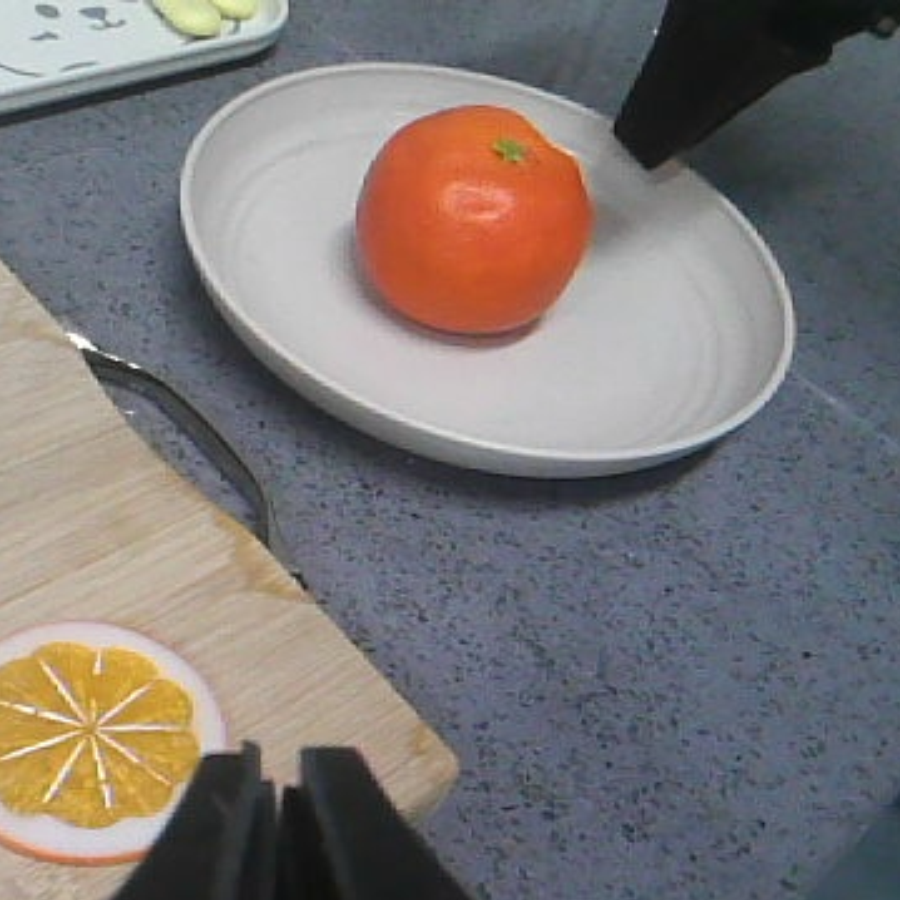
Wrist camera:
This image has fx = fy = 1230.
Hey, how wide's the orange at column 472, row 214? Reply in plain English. Close to 7.2 cm.
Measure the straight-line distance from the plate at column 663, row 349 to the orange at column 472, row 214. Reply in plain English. I'd say 9.3 cm.
